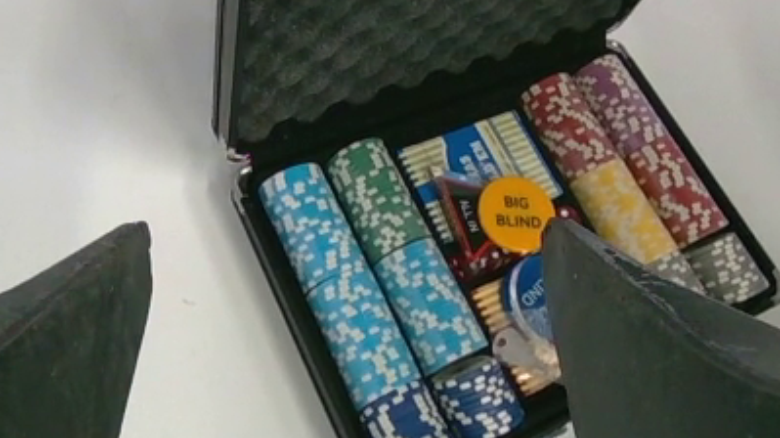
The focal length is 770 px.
Distance the end effector must still advance to come level with the orange round button at x=519, y=210? In cm, please. Answer: Around 18.3 cm.
In which lateral direction, left or right, does the orange round button at x=519, y=210 sit relative to the gripper? Answer: Right.
